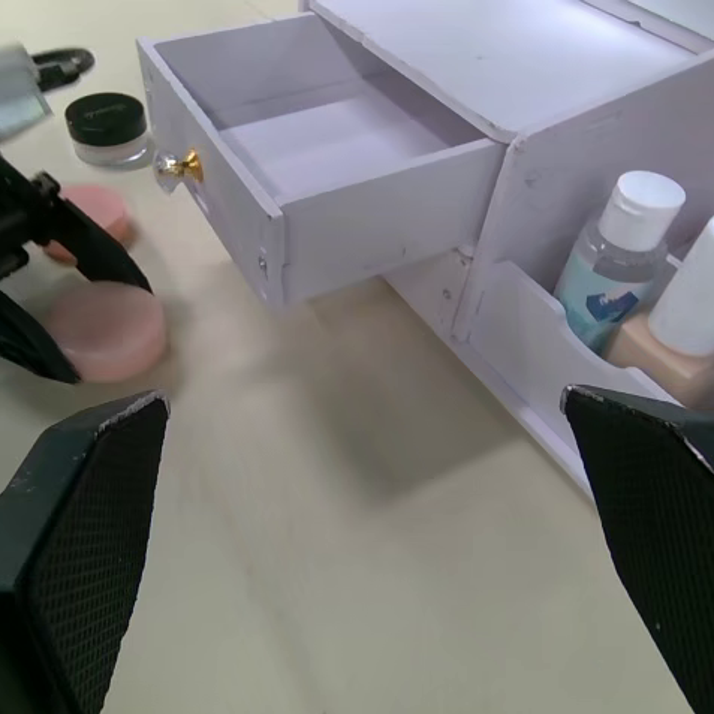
**Question:** Moving the pink makeup sponge toward the bottle: is that a move to the left or to the right in this view?
**Answer:** Right

**Question:** For grasp planning: is the width of the bottle less than 7 cm?
**Answer:** Yes

**Question:** Is the pink makeup sponge narrower than 2 cm or not?
**Answer:** No

